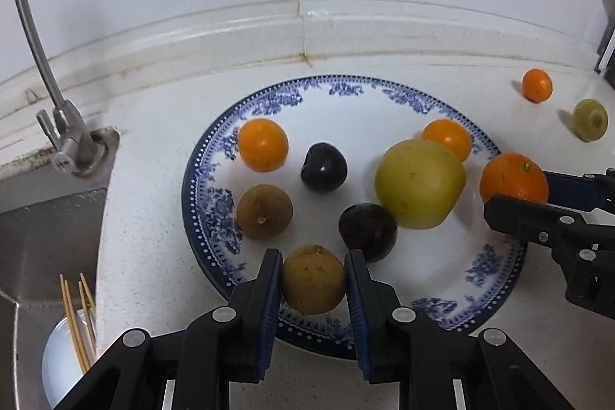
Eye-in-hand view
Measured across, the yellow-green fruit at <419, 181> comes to 4.4 centimeters.
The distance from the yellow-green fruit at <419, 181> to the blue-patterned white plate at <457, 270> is 5.5 centimeters.
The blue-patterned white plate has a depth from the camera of 14.4 centimeters.
